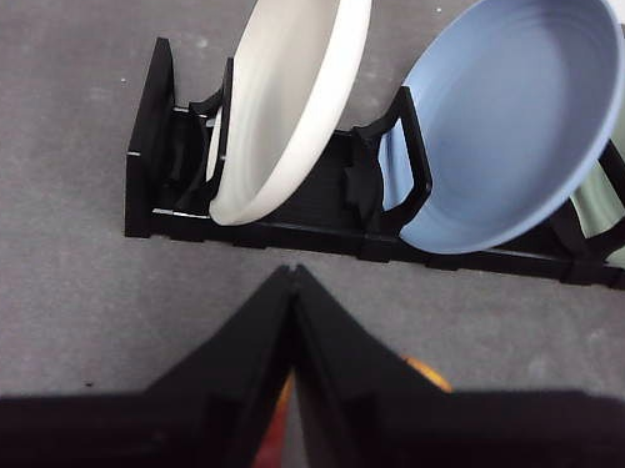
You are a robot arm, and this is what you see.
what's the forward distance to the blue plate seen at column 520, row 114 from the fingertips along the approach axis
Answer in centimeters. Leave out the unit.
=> 26.8
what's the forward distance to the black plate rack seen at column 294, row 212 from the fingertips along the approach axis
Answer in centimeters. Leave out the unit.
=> 27.5
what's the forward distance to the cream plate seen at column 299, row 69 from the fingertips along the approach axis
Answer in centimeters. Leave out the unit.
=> 25.7
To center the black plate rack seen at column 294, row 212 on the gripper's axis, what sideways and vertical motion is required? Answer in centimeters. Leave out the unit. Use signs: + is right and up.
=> +0.2, -10.5
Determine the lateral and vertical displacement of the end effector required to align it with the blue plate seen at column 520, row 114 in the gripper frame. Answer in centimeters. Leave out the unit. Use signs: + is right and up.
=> +15.4, -2.9
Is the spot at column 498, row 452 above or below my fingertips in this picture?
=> below
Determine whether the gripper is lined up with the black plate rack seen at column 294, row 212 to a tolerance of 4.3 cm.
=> no
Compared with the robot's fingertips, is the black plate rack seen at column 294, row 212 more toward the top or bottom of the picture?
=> top
